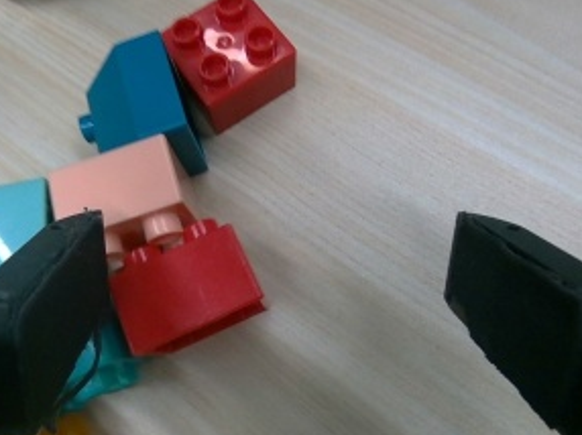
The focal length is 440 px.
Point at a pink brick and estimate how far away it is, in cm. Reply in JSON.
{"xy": [119, 185], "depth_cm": 10.8}
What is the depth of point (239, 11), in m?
0.13
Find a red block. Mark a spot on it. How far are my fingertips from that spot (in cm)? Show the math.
Where the fingertips would meet: at (273, 239), depth ≈ 11.2 cm
Red block: at (186, 283), depth ≈ 10.0 cm
Ahead = object depth − fingertip depth = 10.0 − 11.2 = -1.2 cm
Right of the fingertips ≈ -2.1 cm
Down from the fingertips ≈ 0.9 cm
Straight-line distance = √(ahead² + right² + down²) = √((-1.2)² + (-2.1)² + 0.9²) = 2.6 cm
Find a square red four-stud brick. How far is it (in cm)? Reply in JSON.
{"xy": [233, 53], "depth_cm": 13.1}
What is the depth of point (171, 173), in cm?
10.8
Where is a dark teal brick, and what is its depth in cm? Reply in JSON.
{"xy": [141, 100], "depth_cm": 11.5}
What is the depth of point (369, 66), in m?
0.15
